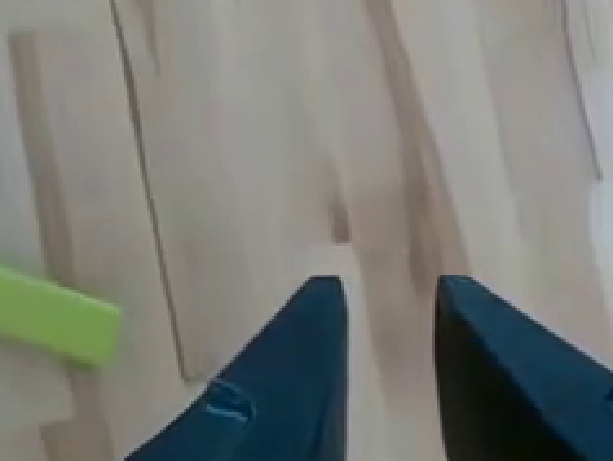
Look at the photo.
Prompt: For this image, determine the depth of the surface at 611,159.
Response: 43.6 centimeters

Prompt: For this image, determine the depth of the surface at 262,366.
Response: 8.0 centimeters

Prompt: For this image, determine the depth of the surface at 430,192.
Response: 39.7 centimeters

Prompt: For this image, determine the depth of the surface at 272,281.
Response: 36.8 centimeters

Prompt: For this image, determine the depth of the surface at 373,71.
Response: 39.0 centimeters

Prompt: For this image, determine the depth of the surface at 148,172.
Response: 35.2 centimeters

